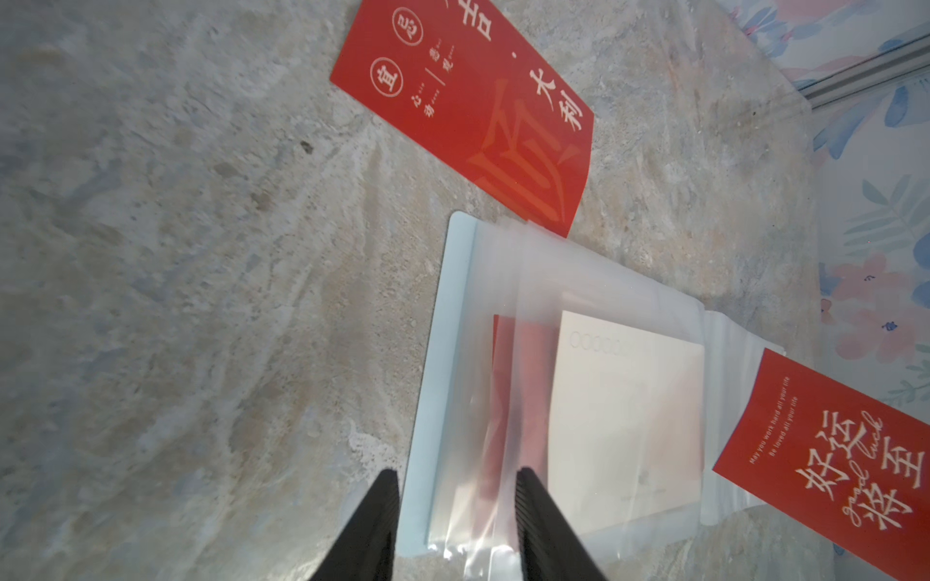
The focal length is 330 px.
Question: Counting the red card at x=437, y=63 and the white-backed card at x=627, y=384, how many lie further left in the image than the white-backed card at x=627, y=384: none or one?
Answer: one

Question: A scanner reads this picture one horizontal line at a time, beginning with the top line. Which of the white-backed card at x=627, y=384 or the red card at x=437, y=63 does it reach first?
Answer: the red card

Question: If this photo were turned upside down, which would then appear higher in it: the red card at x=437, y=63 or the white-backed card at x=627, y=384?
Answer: the white-backed card

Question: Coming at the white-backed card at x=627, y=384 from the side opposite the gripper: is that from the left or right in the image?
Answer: right

